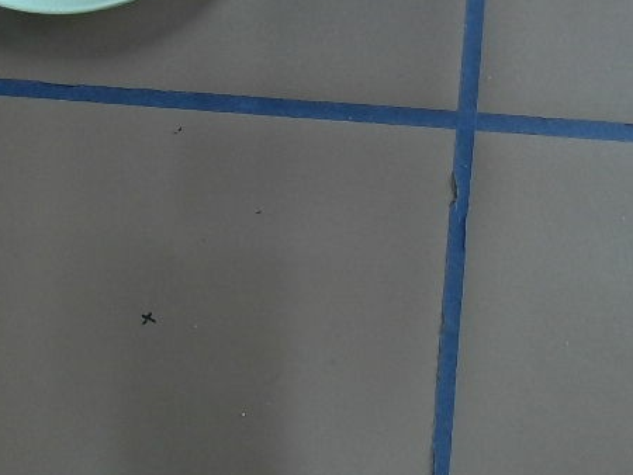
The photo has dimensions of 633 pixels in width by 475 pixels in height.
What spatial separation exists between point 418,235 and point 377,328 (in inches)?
2.21

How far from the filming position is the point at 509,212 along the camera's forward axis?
364 millimetres

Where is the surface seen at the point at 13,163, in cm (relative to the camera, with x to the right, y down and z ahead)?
(-17.5, -4.3, 36.5)

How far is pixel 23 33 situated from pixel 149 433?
9.51 inches

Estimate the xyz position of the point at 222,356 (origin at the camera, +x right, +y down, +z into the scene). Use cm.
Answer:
(-5.2, 6.7, 36.3)

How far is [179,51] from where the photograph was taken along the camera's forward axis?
365 mm

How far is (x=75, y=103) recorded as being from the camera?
0.365 metres

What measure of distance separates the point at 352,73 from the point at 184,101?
0.096m

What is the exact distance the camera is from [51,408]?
14.26 inches

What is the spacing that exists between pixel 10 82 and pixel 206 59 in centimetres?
11.5

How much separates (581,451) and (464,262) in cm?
11.9

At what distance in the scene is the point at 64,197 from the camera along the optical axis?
364mm

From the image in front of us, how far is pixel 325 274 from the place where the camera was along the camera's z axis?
14.32 inches

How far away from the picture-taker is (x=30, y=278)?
0.364 m

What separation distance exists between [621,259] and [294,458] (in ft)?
0.685

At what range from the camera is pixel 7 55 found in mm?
365

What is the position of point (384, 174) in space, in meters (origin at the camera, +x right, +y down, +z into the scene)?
(0.038, -0.035, 0.364)

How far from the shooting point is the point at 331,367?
36.3 cm
